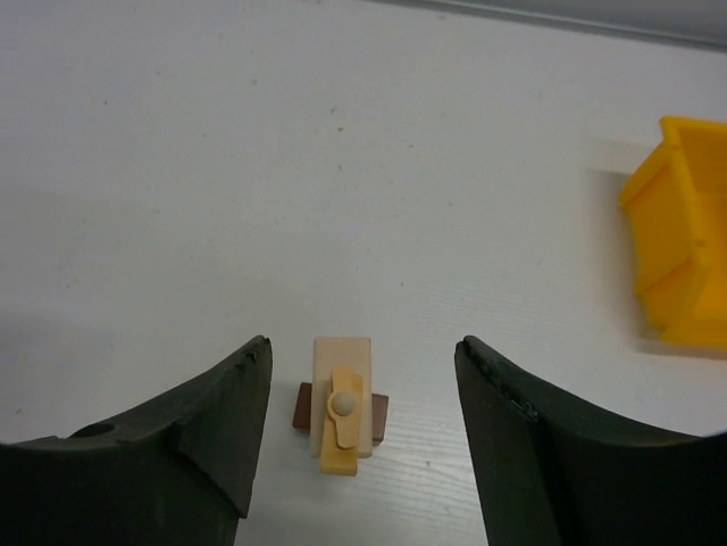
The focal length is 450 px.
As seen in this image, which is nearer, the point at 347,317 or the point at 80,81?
the point at 347,317

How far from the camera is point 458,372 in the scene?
14.5 centimetres

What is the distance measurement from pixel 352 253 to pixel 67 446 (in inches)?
12.49

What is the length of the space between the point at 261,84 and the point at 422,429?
0.367 m

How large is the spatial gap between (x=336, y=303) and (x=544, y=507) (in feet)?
0.932

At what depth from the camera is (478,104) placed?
0.461 meters

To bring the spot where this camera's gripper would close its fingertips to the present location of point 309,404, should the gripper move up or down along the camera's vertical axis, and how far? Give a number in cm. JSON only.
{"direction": "down", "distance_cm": 6.0}

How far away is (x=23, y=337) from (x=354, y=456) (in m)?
0.280

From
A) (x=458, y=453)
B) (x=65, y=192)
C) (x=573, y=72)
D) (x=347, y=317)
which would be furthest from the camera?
(x=573, y=72)

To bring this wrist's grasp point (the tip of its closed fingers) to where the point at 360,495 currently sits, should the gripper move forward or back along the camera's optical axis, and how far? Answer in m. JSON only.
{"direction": "forward", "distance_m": 0.145}

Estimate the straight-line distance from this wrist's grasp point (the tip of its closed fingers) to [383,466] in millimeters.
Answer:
187

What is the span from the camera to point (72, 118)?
1.390 feet

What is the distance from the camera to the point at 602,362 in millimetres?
343

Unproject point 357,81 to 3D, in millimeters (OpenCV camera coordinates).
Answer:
(-12, -204, 466)

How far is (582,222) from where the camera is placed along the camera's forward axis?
1.317 feet

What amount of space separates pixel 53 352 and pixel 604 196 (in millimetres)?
480

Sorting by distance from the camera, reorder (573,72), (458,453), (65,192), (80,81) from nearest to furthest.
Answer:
(458,453) → (65,192) → (80,81) → (573,72)

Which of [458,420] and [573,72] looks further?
[573,72]

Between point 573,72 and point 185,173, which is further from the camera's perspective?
point 573,72

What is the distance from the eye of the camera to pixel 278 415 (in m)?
0.314

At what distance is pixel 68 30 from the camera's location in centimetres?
47.8

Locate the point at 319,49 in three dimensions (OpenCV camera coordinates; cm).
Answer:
(-5.4, -24.8, 48.6)

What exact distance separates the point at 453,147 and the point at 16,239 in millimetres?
390

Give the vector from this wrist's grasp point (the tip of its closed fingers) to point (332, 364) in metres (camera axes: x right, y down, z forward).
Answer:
(-0.017, 0.022, 0.079)

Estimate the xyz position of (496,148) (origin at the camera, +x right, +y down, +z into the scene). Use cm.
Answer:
(12.5, -12.5, 43.6)

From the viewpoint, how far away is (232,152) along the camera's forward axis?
16.35 inches

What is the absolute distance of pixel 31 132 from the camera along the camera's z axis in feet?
1.356
